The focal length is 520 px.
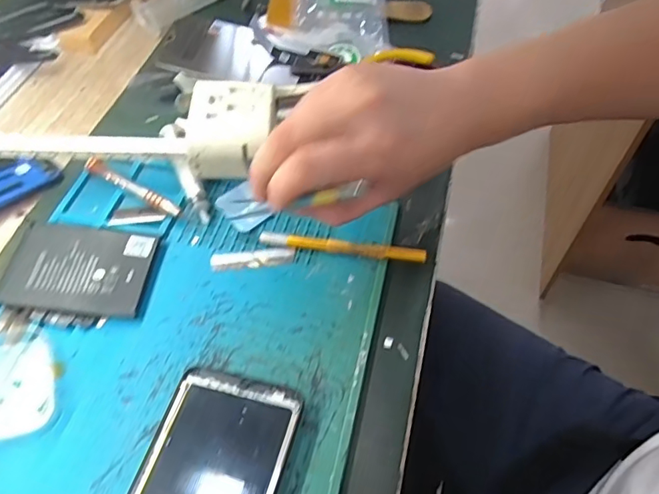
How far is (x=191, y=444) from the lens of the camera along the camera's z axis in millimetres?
286

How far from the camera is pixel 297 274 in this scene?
1.152ft

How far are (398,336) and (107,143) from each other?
0.25 metres

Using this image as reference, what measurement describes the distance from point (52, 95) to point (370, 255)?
0.33 m

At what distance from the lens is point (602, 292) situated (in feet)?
3.82

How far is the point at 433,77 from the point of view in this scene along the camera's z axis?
30.3 centimetres

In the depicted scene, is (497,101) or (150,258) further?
(150,258)

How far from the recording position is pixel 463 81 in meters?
0.31

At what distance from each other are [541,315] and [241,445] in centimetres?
108.2

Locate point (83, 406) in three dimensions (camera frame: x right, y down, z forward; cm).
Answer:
(-14.3, 9.3, 30.5)

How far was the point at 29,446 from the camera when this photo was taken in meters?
0.29

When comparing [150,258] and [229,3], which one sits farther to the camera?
[229,3]

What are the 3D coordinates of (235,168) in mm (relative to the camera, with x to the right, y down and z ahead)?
(-69, -57, 380)

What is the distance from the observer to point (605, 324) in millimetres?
1172

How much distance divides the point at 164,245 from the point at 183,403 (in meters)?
0.12

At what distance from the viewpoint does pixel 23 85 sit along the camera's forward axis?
0.49 meters

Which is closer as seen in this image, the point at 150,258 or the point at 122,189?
the point at 150,258

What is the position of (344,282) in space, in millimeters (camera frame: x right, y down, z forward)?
(10, 23, 344)

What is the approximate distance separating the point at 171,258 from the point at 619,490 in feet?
1.23

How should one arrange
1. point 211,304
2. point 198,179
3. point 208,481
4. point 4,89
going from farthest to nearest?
point 4,89
point 198,179
point 211,304
point 208,481

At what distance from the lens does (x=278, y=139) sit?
26.7 cm

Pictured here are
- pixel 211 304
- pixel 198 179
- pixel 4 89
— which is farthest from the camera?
pixel 4 89

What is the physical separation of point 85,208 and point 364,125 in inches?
9.53
